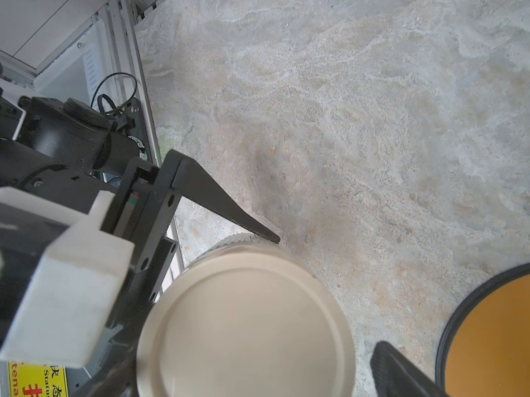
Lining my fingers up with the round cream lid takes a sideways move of 0.6 cm left.
